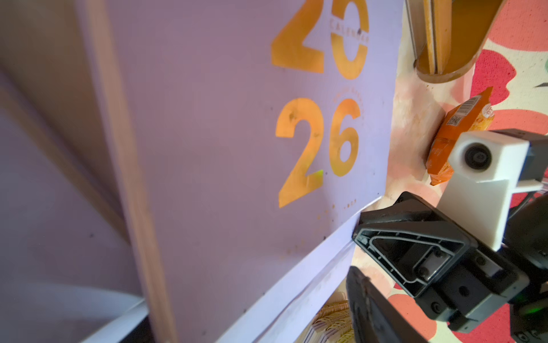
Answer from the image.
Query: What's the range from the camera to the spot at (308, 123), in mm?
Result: approximately 83 mm
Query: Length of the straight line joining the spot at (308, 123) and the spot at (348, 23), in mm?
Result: approximately 47 mm
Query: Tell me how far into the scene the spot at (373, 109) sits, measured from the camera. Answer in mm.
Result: approximately 129 mm
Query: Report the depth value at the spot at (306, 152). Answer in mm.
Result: approximately 88 mm
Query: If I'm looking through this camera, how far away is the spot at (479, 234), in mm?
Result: approximately 144 mm
